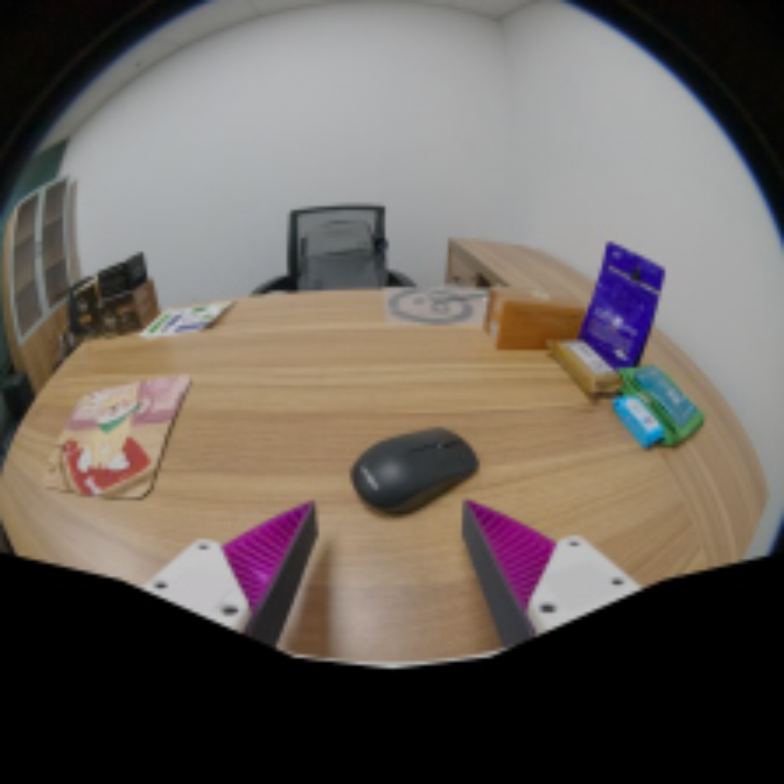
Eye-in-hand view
Edge to edge, the small dark mouse near x=397, y=474 spans 2.3 in.
The z-distance from the camera to the small dark mouse near x=397, y=474 is 8.5 in.
